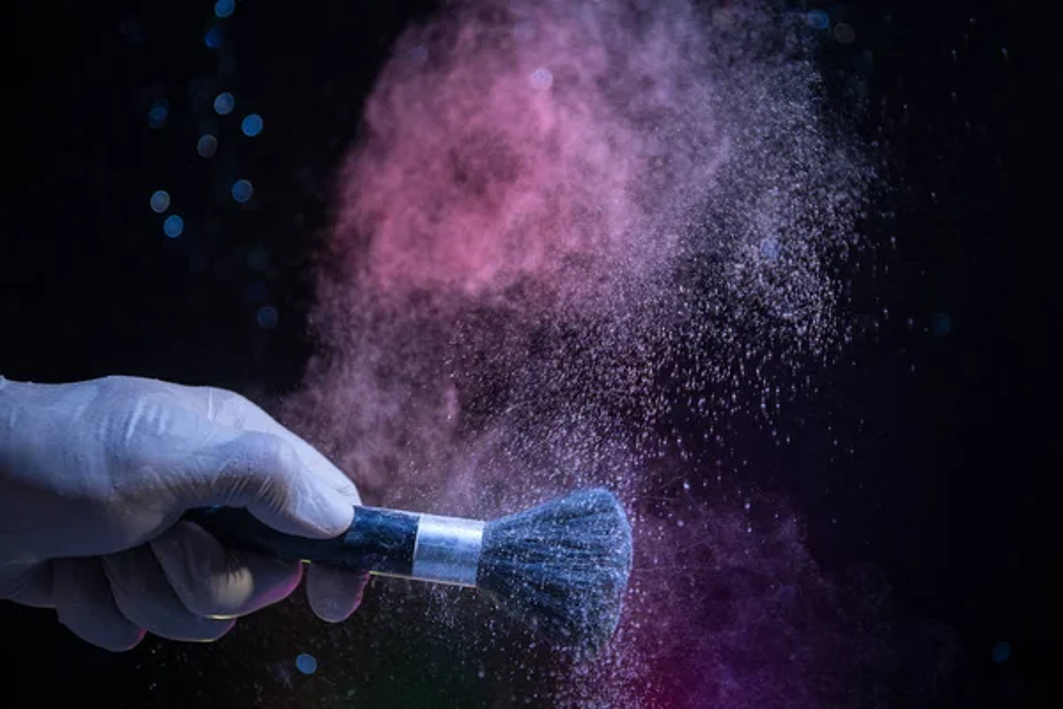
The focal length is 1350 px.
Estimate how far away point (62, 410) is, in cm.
42.7
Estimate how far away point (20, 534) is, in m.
0.42
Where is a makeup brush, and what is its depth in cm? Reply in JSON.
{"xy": [489, 555], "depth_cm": 40.9}
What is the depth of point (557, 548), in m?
0.42
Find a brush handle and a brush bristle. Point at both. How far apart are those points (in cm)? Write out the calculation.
Brush handle: pixel (365, 543), depth ≈ 41.0 cm
Brush bristle: pixel (562, 568), depth ≈ 42.0 cm
Difference in the image plane ≈ 6.1 cm
Depth difference = 42.0 - 41.0 = 1.0 cm
Straight-line distance = √(difference in the image plane² + depth difference²) = √(6.1² + 1.0²) = 6.2 cm
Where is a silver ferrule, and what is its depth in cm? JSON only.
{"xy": [447, 550], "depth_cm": 40.2}
